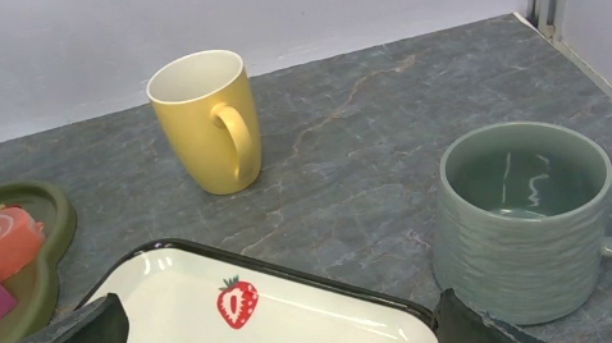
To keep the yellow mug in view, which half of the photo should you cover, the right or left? right
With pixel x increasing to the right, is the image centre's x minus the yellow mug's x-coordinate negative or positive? positive
